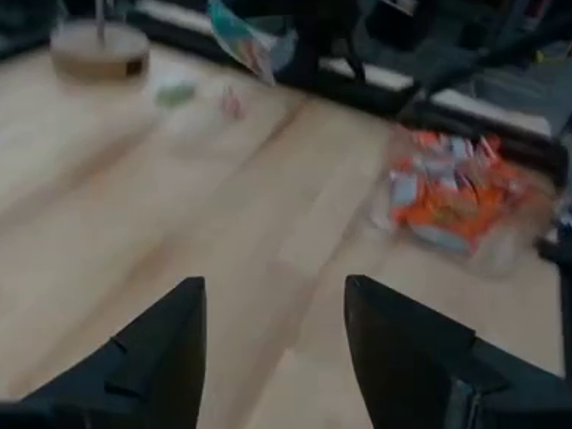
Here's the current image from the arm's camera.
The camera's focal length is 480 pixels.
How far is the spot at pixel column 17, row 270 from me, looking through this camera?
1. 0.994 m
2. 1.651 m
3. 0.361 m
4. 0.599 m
3
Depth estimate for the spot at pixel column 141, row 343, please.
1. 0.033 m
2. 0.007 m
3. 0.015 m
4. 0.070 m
4
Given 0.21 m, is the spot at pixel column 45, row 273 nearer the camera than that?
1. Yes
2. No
2
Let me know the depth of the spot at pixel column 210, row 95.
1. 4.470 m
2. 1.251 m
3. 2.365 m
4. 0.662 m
4
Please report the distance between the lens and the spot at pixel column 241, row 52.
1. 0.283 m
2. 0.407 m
1
